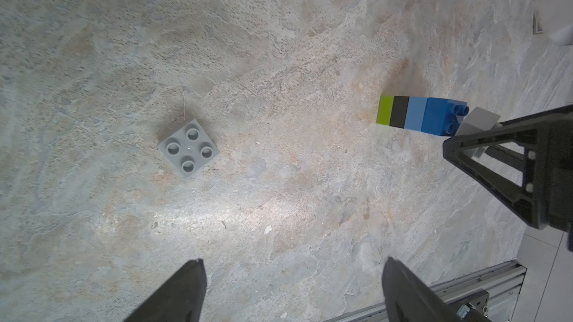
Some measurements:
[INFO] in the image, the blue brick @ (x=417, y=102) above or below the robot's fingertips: above
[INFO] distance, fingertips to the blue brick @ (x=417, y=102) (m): 0.203
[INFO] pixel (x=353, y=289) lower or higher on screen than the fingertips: lower
